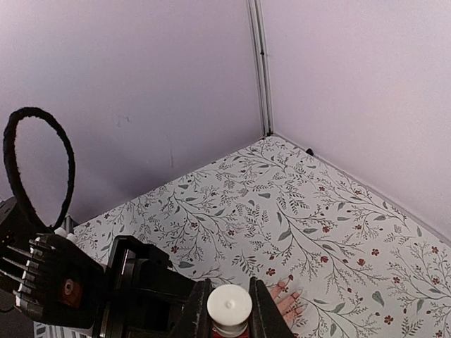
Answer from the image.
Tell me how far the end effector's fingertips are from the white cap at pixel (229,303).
2.4 cm

